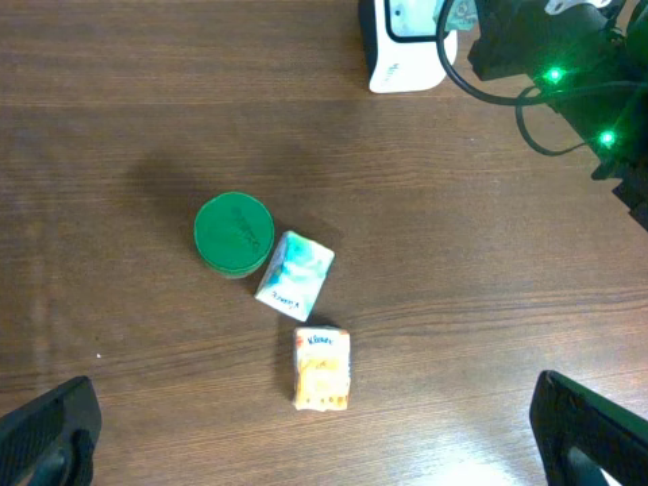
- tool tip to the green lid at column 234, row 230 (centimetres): 27.9
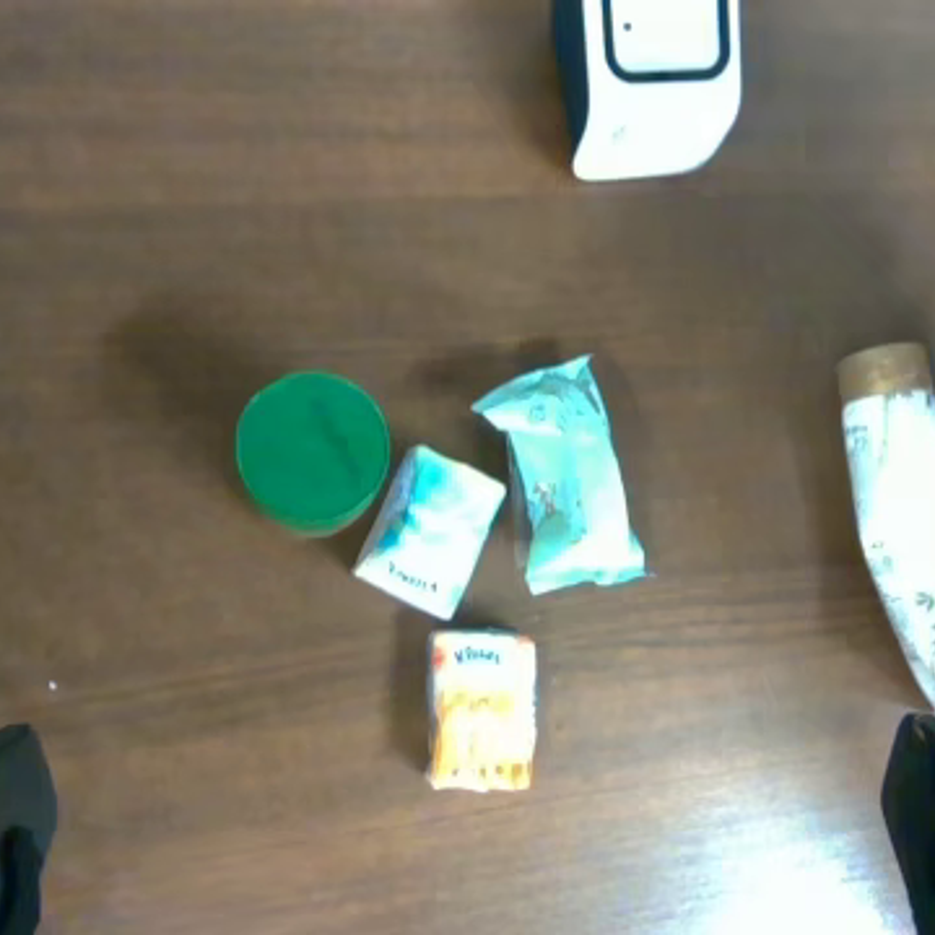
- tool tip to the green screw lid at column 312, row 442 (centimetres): 27.9
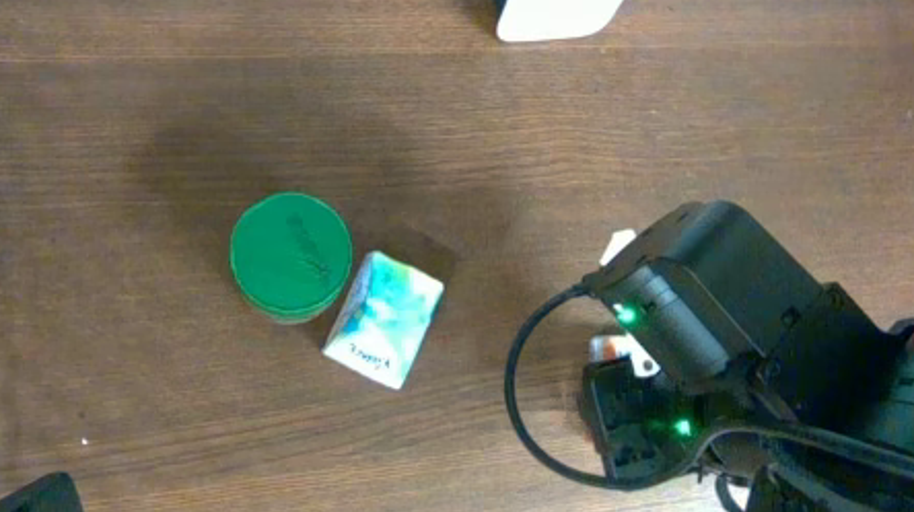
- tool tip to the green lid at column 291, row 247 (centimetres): 28.0
